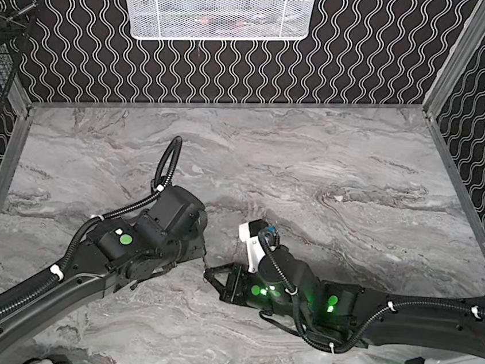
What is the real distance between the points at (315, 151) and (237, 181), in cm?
23.1
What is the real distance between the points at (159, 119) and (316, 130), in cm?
43.4
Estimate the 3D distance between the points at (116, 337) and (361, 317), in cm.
49.2
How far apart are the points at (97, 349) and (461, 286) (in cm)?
75.7
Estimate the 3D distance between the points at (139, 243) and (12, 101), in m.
0.850
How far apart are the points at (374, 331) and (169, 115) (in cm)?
79.2
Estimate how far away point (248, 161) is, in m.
1.099
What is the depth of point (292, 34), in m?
0.927
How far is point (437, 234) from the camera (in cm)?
97.6
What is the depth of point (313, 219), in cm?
100.0
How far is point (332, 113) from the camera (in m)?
1.212
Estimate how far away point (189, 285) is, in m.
0.905
